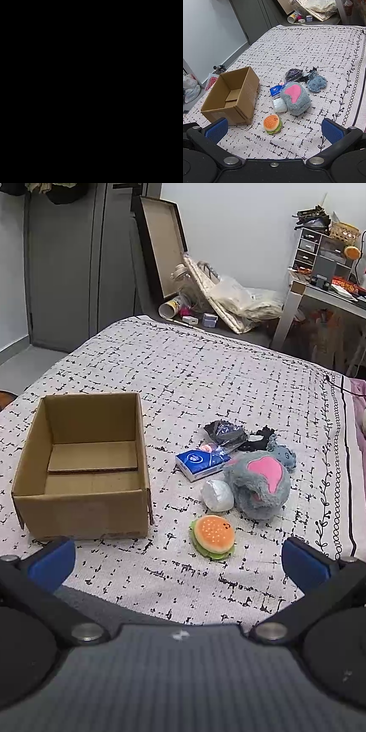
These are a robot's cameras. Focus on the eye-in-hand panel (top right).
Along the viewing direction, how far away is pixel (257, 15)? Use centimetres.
162.9 cm
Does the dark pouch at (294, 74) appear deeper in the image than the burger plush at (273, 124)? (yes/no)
yes
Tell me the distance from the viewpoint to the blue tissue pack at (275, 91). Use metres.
0.501 m
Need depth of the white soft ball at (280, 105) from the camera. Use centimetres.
44.0 cm
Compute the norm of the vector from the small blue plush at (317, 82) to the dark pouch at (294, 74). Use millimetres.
95 mm
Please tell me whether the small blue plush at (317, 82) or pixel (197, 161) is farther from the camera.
the small blue plush at (317, 82)
